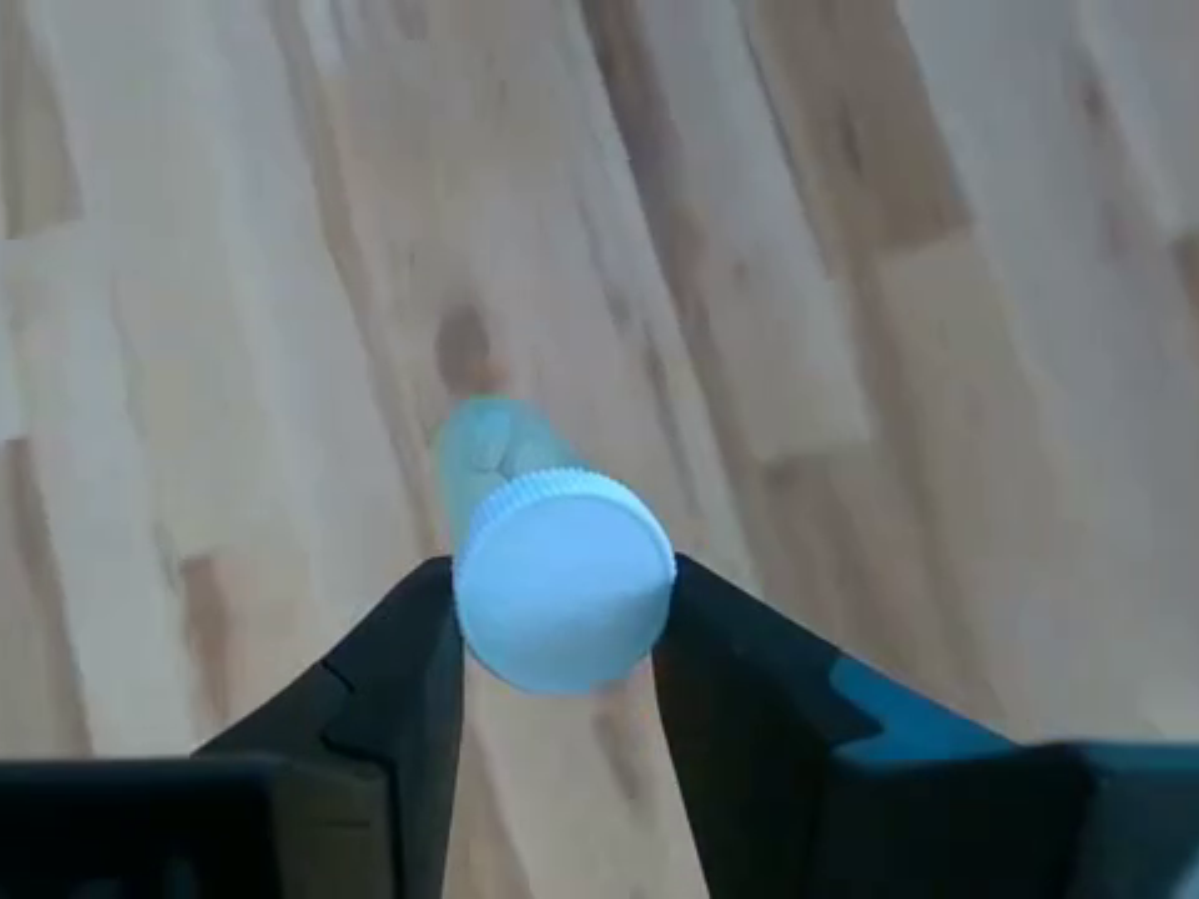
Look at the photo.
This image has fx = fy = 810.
Prompt: open gripper how much for the white cap at (565, 553) in m?
Response: 0.025 m

